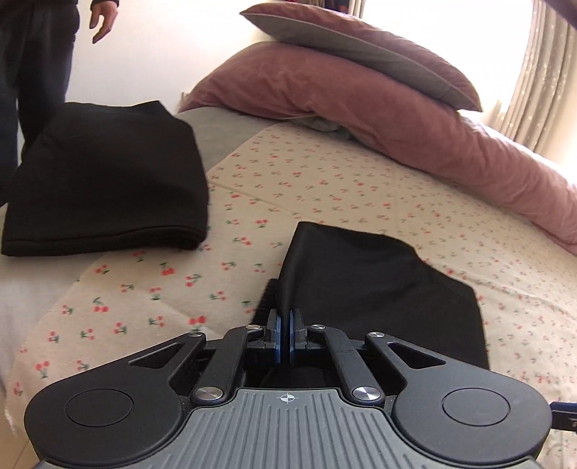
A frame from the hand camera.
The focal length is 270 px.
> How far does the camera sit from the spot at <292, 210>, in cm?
35.4
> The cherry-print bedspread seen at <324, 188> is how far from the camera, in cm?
41.6
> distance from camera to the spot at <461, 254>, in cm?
36.5
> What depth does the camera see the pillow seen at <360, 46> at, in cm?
52.0
